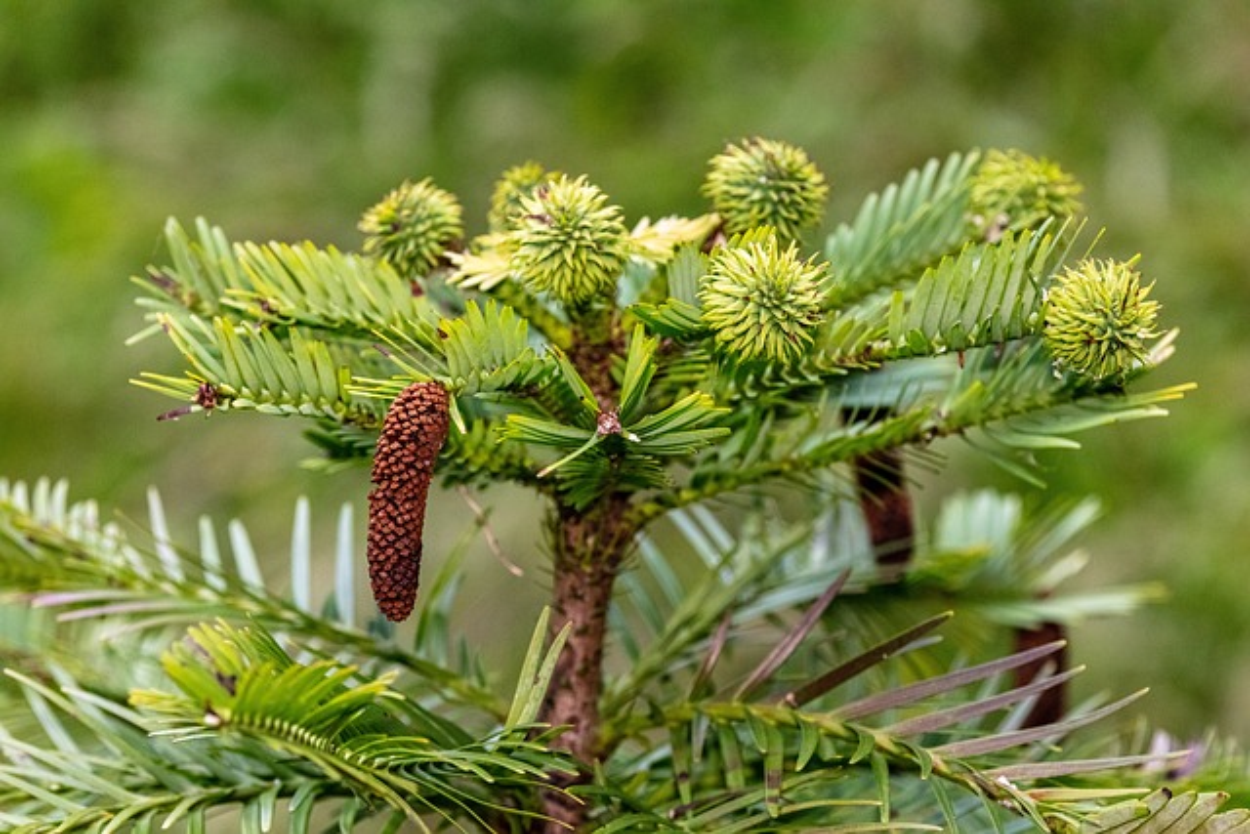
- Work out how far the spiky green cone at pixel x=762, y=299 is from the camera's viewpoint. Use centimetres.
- About 88.5 centimetres
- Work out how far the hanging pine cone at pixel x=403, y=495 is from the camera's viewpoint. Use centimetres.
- About 87.0 centimetres
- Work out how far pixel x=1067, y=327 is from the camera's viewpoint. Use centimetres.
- About 88.7 centimetres
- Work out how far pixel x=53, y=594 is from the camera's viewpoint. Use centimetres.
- About 107.1 centimetres
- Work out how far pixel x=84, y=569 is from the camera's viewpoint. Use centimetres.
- About 109.4 centimetres
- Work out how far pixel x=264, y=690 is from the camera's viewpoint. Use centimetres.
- About 85.2 centimetres
